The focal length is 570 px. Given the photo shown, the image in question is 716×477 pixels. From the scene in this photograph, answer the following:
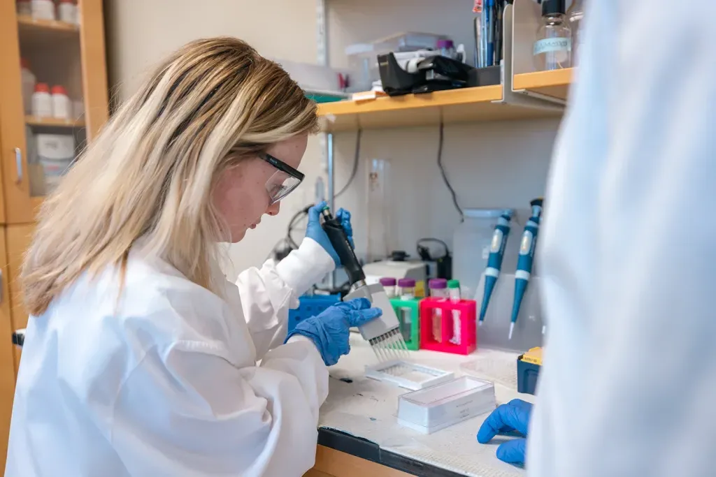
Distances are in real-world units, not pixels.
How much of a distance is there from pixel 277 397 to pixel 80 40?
176 centimetres

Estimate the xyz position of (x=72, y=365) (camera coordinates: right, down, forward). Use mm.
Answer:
(-362, 161, 725)

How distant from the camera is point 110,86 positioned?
7.23 ft

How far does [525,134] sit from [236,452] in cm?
113

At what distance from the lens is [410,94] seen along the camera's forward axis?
1289mm

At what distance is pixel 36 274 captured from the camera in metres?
0.83

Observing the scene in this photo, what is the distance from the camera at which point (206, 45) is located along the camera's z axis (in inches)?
35.2

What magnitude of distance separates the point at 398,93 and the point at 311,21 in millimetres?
752

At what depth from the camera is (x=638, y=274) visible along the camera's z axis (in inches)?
10.7

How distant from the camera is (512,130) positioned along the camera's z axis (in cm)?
155

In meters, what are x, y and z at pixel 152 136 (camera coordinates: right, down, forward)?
(-0.29, -0.15, 0.82)

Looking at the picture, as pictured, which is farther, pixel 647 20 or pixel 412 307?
pixel 412 307

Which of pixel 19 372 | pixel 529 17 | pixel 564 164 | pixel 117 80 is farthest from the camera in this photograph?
pixel 117 80

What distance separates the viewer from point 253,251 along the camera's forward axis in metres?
2.08

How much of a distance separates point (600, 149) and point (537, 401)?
149 millimetres

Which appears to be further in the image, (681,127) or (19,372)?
(19,372)

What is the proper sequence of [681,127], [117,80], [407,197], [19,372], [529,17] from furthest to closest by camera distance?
[117,80] → [407,197] → [529,17] → [19,372] → [681,127]

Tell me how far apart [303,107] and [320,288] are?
849mm

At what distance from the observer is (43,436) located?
77cm

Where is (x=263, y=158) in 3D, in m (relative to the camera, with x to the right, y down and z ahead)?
(-0.15, -0.13, 0.89)

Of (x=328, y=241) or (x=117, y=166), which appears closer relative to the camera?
(x=117, y=166)

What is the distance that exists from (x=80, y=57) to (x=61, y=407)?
1660 mm

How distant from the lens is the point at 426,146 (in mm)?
1704
